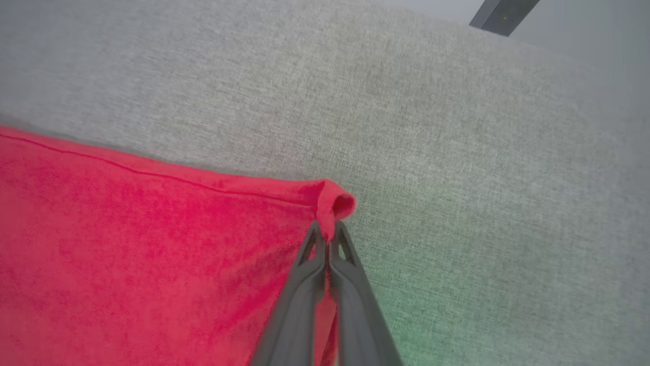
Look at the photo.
Prompt: Say the depth of the point at <285, 44>.
Response: ~145 mm.

Prompt: What's the camera depth reading for the point at <77, 196>?
Response: ~115 mm.

Prompt: If you stretched a string from the point at <285, 44> straight to the point at <126, 67>, how long would it be?
Response: ~89 mm.

Prompt: How far away from the viewer does the point at <126, 67> sit?
Response: ~142 mm.

Prompt: Report the depth value at the point at <312, 133>.
Response: ~125 mm.

